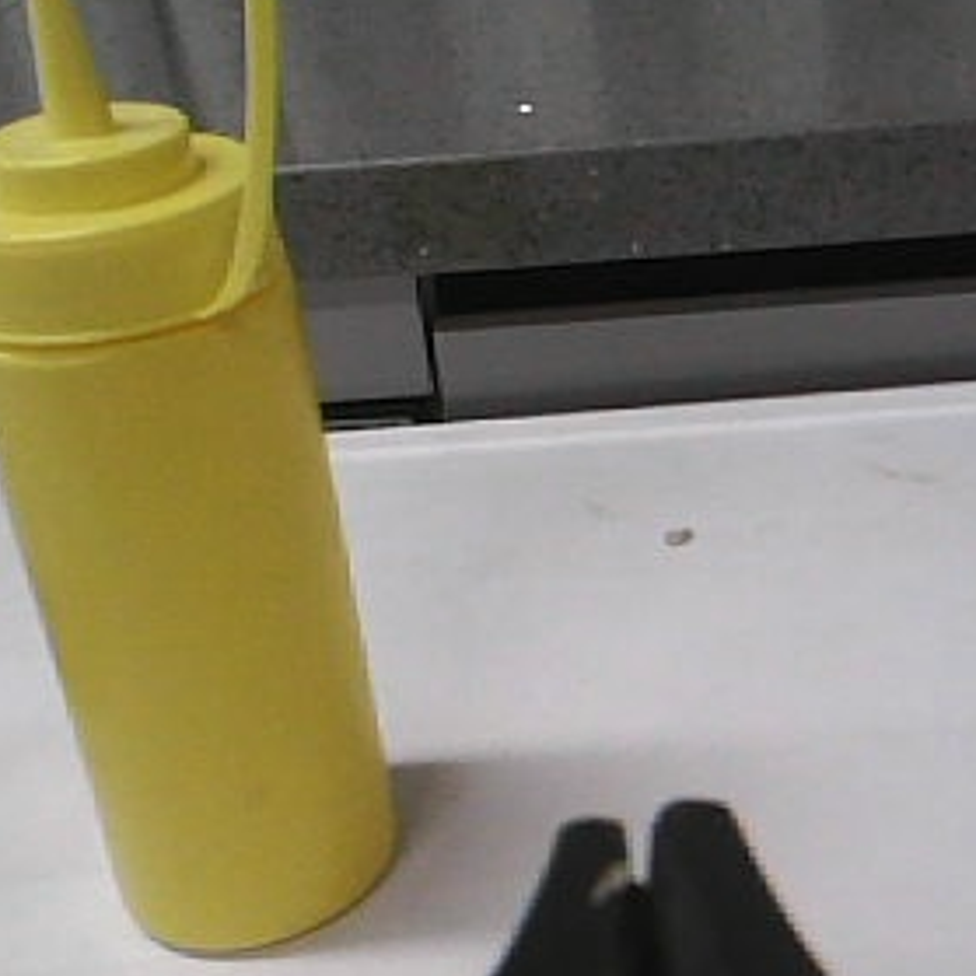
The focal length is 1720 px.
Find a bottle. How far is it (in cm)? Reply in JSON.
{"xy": [106, 250], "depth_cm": 29.9}
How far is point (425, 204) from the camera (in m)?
0.554
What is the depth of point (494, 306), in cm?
59.9
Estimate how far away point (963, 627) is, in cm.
46.1
